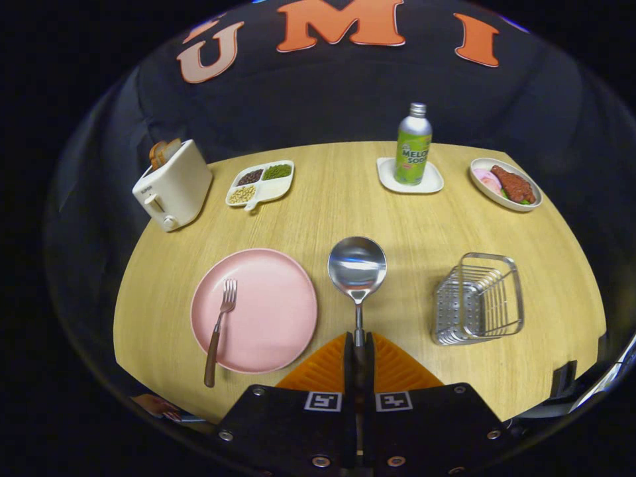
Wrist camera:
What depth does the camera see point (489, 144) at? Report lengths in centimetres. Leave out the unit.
51.9
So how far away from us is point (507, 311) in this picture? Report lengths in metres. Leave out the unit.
0.198
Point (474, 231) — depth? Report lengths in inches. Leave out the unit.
11.9
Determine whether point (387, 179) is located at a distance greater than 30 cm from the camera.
yes
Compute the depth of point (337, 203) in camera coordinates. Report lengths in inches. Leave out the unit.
16.1
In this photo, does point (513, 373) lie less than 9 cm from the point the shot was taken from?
no
